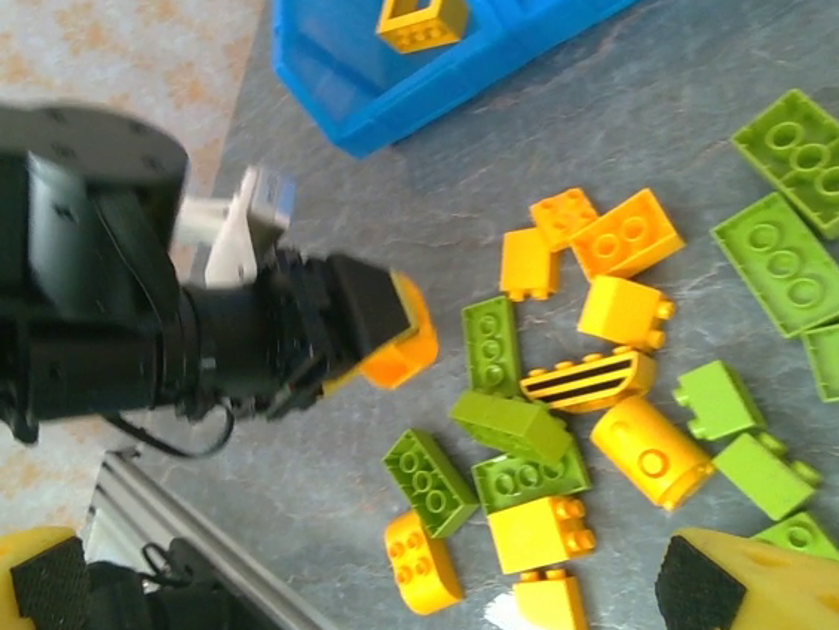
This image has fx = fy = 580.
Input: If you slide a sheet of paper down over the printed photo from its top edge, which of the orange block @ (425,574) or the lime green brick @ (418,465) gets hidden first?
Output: The lime green brick.
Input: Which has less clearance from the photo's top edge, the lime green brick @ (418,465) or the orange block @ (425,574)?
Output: The lime green brick.
